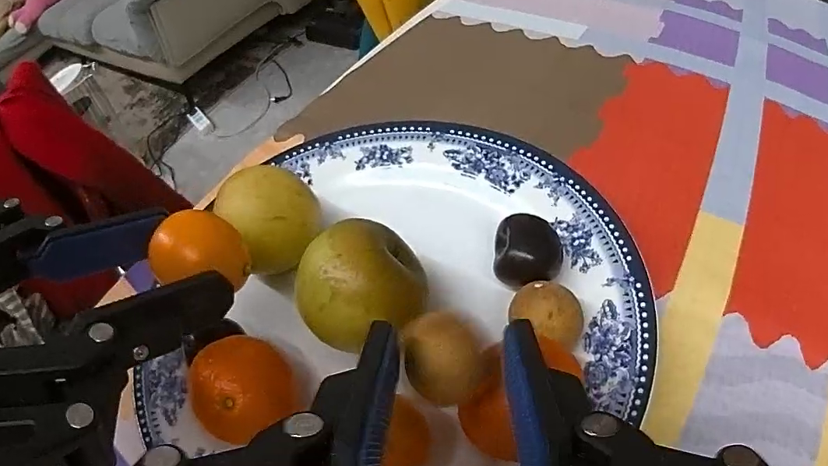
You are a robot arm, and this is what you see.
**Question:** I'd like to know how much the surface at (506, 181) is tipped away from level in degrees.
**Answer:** 15

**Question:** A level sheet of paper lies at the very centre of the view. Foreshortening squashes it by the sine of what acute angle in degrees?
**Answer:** 50

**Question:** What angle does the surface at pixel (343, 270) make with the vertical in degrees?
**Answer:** 74

